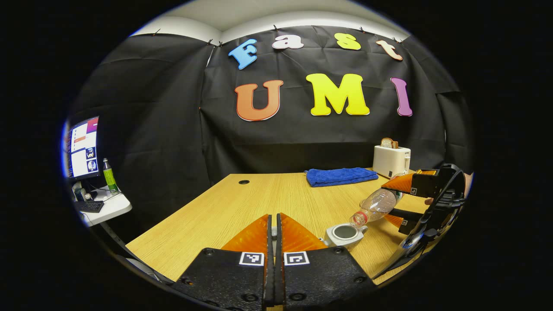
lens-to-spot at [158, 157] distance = 21.5 in.
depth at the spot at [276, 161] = 30.5 in.
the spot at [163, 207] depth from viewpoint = 21.6 in.
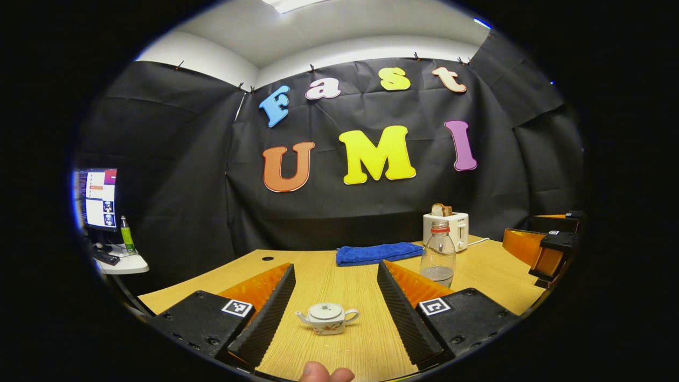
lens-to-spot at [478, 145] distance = 26.1 in.
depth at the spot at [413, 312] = 2.3 in.
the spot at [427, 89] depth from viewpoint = 30.3 in.
